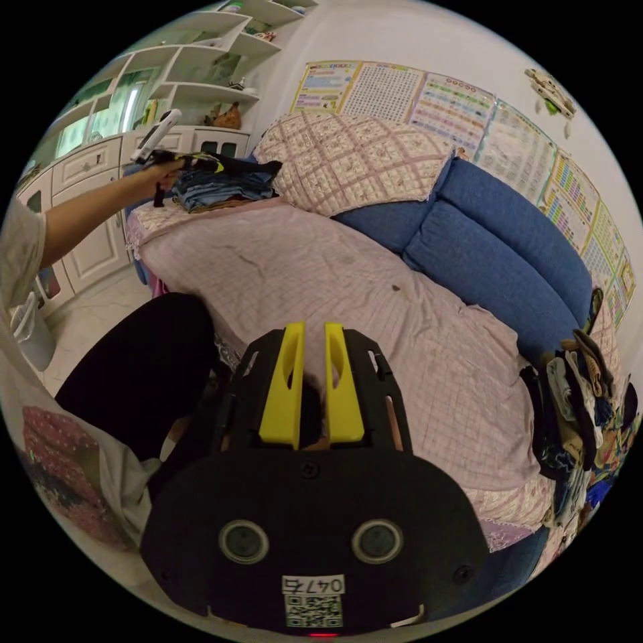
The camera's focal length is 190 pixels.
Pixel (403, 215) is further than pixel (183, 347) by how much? 540 mm
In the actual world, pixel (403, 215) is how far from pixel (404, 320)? 690 mm
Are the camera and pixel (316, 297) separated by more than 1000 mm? no
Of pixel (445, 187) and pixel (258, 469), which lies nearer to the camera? pixel (258, 469)
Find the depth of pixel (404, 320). 590 mm
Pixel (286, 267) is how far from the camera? 575 mm
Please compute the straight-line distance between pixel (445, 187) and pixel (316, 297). 1076 mm
